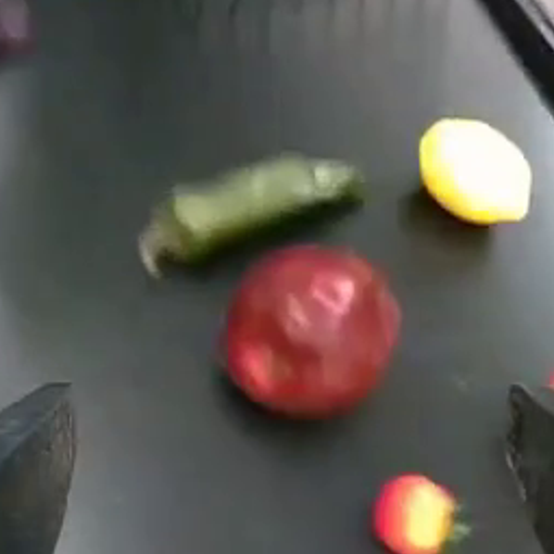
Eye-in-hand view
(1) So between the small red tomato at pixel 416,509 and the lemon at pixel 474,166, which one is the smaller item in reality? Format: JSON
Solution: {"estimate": "small red tomato"}
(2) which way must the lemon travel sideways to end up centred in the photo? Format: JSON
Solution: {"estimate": "left"}
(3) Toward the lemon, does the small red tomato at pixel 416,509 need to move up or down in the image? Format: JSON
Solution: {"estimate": "up"}
